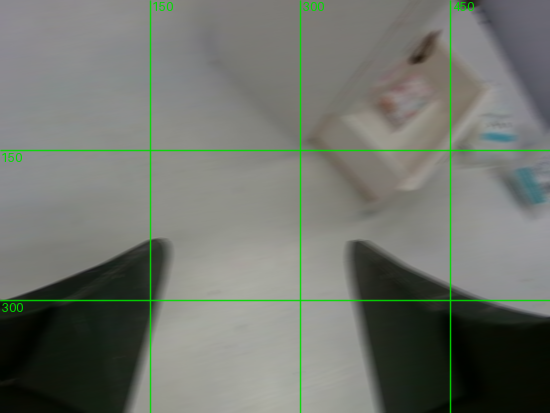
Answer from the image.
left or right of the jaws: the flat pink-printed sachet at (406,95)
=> right
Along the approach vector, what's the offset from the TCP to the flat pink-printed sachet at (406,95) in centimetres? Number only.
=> 37
